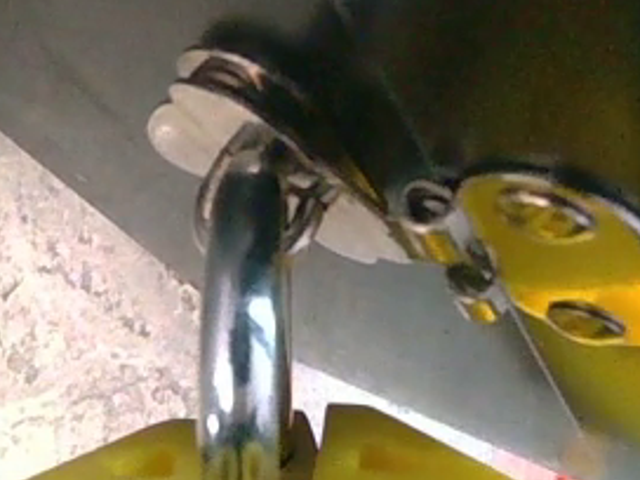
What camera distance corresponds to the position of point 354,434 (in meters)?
0.09

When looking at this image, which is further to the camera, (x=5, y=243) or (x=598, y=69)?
(x=5, y=243)

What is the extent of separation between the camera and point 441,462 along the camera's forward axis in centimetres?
8.3

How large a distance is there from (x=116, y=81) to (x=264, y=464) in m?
0.04

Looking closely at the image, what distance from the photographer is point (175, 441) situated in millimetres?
86

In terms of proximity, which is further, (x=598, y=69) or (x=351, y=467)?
(x=351, y=467)

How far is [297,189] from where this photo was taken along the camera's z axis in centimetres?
7.1

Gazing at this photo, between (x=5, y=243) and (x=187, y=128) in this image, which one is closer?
(x=187, y=128)

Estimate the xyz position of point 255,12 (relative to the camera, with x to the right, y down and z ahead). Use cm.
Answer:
(-0.4, -1.5, 6.1)

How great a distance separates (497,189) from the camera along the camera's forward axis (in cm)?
6.8

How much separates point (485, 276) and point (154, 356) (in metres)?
0.09

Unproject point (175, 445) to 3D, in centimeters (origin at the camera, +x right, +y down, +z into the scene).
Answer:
(-1.3, 1.8, 8.5)

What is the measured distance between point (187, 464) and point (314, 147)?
0.03m

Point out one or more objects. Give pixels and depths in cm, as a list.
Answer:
- hasp (288, 175): 7.0 cm

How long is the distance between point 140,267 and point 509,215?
9.0 cm

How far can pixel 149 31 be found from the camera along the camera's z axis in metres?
0.07

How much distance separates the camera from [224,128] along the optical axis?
73 millimetres

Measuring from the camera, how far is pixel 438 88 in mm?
61
